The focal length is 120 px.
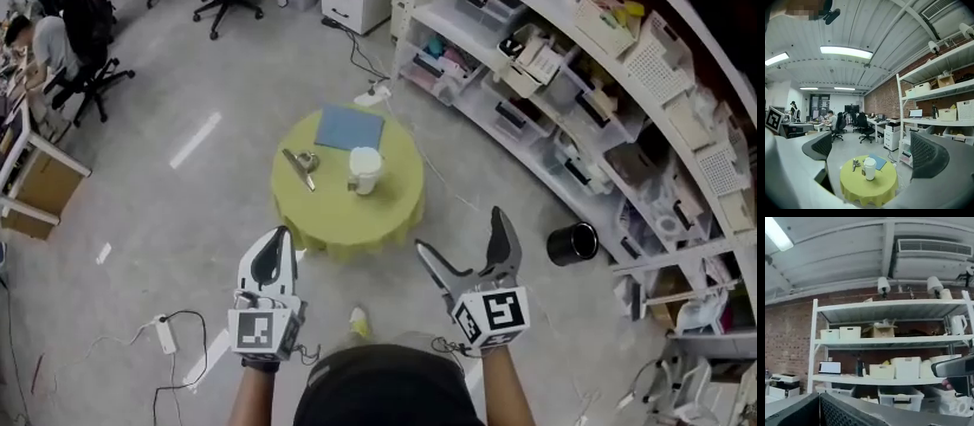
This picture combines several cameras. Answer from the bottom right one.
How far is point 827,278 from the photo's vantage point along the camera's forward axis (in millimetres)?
2400

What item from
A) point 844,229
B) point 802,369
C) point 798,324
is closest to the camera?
point 844,229

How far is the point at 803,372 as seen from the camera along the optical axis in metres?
1.740

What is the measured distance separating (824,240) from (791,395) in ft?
7.919

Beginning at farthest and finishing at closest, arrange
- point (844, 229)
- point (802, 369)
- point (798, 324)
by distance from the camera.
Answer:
point (798, 324)
point (802, 369)
point (844, 229)

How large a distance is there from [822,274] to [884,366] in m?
2.082

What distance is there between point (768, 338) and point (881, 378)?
7.840 ft

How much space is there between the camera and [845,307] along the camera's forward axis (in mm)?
1438

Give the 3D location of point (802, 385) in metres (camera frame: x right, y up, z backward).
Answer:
(-1.086, -1.151, -1.657)

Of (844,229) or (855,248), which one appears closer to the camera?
(844,229)

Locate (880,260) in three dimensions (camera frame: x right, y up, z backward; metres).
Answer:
(0.261, 1.113, -2.210)

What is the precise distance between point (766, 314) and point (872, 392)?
283.5 cm

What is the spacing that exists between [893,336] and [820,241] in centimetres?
171.6

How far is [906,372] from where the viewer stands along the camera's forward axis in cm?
123.7

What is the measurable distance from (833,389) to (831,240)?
6.791 feet

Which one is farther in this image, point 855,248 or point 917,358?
point 855,248

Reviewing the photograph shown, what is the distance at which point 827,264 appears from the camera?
206.0 centimetres

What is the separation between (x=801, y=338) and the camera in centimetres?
194.5

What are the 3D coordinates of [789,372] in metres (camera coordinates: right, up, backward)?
(-1.406, -0.961, -1.703)

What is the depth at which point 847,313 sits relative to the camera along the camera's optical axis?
1662 millimetres

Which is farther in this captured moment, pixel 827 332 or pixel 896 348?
pixel 896 348

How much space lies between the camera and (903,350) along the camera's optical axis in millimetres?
1939

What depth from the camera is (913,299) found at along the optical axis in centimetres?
163.4
